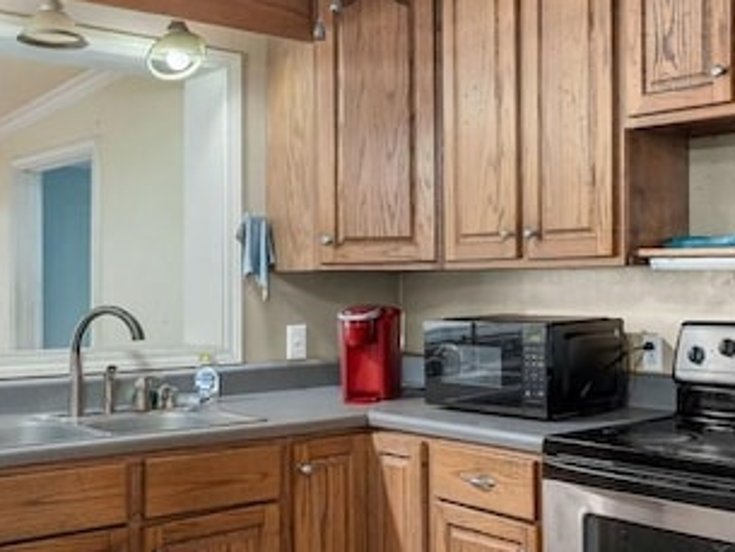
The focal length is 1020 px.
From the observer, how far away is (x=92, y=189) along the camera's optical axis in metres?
3.60

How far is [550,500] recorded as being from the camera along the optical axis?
7.75 feet

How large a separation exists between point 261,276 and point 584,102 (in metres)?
1.26

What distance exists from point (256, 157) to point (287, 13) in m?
0.52

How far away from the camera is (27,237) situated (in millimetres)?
3487

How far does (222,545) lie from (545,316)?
1.12 m

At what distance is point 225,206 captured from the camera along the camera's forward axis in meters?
3.48

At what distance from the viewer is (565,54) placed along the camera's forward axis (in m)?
2.76

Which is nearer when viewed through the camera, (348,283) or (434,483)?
(434,483)

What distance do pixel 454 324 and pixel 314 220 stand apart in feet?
2.04

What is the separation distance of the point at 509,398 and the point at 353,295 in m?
1.04

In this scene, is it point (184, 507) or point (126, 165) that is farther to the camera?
point (126, 165)

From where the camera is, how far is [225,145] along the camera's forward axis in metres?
3.48

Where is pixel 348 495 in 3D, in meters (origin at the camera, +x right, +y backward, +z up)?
(-0.05, -2.88, -0.62)

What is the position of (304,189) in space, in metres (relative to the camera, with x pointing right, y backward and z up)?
(-0.20, -3.34, 0.28)

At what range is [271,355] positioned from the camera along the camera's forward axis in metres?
3.50

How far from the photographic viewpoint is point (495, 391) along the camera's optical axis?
2.81 metres

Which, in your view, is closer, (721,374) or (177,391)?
(721,374)

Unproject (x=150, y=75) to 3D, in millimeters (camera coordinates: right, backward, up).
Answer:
(-706, -3495, 657)

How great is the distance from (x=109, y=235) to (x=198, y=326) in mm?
422

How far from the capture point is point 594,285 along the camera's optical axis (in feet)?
9.97
